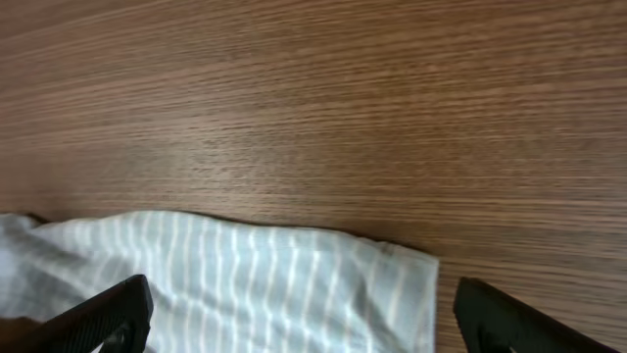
find the forward offset of the striped fabric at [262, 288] from the fingertips along the gripper's axis
I need it in cm. The approach-axis offset between the TCP and the striped fabric is 5.0 centimetres.
gripper has to go right for the striped fabric? Return a boolean. false
